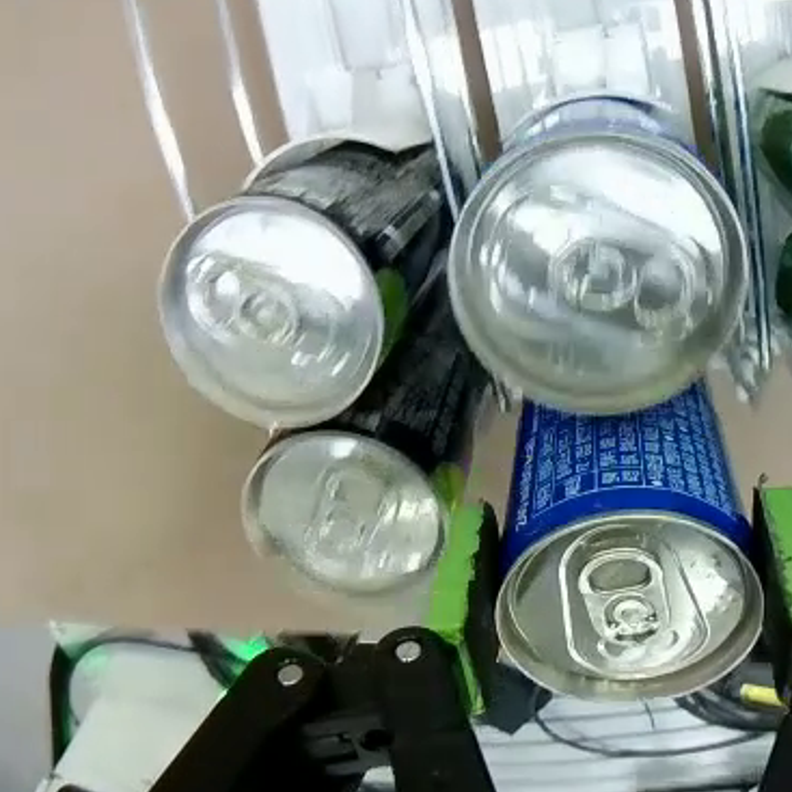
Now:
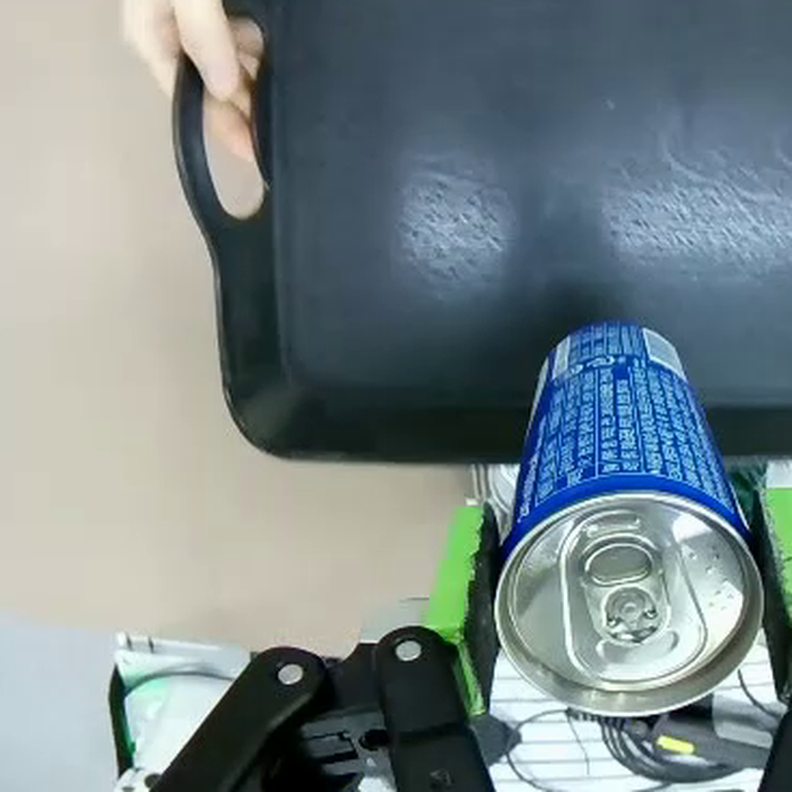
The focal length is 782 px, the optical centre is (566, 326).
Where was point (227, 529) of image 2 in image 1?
[26, 464]
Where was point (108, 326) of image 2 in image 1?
out of view
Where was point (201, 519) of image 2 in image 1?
out of view
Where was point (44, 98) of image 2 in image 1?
out of view
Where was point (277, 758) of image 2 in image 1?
on the gripper
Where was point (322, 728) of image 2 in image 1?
on the gripper
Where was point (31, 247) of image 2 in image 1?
out of view
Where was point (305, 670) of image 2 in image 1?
on the gripper
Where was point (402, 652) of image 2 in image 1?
on the gripper
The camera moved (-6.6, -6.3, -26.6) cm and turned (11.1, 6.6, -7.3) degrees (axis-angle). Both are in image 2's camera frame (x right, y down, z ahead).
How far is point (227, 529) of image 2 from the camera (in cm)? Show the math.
Same point in image 1: (26, 464)
Lens distortion: too large to triangulate
Depth by eye ≈ 54.9 cm
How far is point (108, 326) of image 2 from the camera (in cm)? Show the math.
Same point in image 1: out of view, so can't triangulate
Depth by eye ≈ 51.5 cm
